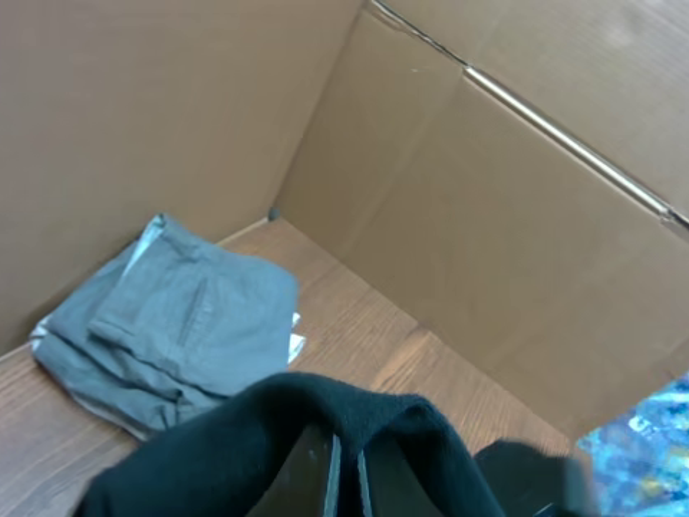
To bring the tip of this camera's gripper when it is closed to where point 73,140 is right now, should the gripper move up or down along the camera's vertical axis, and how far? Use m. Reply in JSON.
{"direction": "up", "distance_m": 0.152}

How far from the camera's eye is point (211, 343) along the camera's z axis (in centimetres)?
59.9

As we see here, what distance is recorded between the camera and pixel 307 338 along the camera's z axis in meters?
0.807

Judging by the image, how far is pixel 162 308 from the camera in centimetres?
60.6

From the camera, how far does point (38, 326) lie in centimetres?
57.7

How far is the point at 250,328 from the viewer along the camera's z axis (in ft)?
2.114

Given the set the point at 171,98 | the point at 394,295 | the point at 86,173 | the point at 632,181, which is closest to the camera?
the point at 86,173

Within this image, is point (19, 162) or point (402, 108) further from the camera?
point (402, 108)

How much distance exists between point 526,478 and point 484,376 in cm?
70.4

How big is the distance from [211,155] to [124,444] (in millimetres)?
408

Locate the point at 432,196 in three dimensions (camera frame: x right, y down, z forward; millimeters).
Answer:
(163, -115, 862)

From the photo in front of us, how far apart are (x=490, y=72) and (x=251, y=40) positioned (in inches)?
14.93

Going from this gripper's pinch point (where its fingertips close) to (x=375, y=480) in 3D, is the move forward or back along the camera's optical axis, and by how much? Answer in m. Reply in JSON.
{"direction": "back", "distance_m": 0.033}

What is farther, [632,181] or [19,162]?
[632,181]

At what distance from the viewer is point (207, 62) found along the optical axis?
0.559m

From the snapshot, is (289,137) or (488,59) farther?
(289,137)

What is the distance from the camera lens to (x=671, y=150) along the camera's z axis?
668mm

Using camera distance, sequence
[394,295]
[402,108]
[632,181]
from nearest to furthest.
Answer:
[632,181] < [402,108] < [394,295]

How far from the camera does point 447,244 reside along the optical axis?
0.887 m

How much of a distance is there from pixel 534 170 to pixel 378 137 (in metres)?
0.283

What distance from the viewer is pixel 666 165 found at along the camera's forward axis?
2.226 feet

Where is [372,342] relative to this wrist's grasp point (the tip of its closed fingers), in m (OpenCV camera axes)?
(0.052, 0.123, 0.779)

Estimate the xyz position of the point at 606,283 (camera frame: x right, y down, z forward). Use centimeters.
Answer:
(44.2, 4.3, 77.7)

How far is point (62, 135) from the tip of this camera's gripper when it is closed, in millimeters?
475

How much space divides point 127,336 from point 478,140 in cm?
61.3

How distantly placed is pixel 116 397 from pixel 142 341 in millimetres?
68

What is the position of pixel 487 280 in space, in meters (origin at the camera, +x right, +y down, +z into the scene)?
(0.269, 0.042, 0.874)
